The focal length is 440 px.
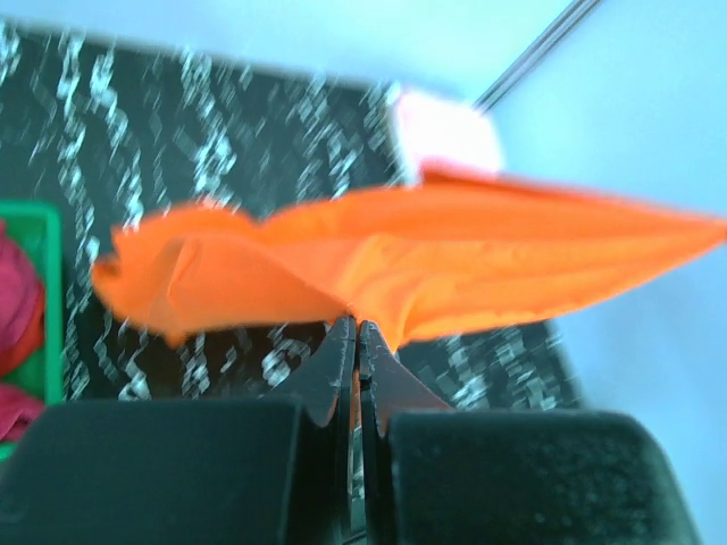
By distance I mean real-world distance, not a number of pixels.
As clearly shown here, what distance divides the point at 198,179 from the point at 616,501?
66.4 centimetres

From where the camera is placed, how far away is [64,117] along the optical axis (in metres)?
0.57

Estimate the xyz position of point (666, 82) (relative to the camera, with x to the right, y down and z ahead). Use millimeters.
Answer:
(495, -320, 720)

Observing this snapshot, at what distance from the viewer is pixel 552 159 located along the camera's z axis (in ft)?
2.95

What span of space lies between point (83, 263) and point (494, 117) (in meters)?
0.88

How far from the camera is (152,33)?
64.9cm

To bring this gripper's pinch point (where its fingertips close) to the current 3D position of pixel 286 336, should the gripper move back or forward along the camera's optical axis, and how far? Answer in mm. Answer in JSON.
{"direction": "forward", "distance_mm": 446}

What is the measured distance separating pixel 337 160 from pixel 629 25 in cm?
55.6

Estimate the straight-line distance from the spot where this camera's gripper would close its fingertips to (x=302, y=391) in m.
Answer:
0.06

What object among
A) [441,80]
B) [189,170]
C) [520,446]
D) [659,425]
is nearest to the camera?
[520,446]

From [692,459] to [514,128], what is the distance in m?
0.71

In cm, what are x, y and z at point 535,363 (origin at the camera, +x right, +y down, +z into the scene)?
(30.9, 15.8, 80.0)

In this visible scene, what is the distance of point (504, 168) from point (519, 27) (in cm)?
28.3

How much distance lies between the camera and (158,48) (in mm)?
674

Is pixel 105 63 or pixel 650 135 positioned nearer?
pixel 105 63

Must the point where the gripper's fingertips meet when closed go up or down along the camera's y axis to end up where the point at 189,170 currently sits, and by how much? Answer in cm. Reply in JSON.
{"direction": "up", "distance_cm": 16.9}

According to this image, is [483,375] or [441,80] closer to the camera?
[483,375]

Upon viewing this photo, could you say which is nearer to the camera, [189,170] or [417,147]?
[189,170]

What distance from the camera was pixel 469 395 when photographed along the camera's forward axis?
0.70 metres

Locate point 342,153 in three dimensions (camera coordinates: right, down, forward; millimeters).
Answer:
(-40, -216, 778)

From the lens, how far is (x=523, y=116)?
0.95m

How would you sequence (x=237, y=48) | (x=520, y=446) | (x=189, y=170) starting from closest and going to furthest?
(x=520, y=446)
(x=189, y=170)
(x=237, y=48)

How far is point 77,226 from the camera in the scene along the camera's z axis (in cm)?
52.4

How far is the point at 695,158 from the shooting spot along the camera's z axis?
0.69 meters

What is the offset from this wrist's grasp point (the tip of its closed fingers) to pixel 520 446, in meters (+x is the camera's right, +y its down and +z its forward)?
(0.013, -0.007, -0.117)

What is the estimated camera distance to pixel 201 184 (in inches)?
24.59

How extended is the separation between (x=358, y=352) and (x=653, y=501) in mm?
88
